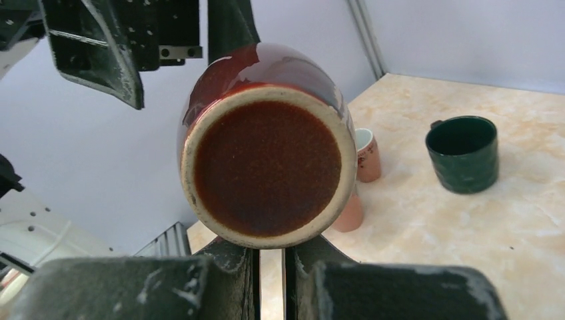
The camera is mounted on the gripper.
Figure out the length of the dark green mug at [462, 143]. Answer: 4.5 in end to end.
